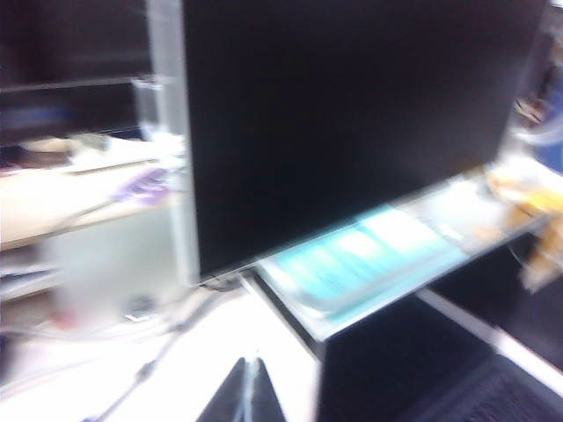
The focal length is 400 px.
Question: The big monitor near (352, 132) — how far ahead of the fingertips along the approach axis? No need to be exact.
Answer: approx. 345 millimetres

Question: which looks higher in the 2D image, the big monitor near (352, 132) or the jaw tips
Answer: the big monitor near (352, 132)

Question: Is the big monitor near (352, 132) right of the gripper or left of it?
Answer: right

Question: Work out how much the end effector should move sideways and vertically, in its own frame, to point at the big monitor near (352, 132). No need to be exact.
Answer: right by 73 millimetres, down by 51 millimetres

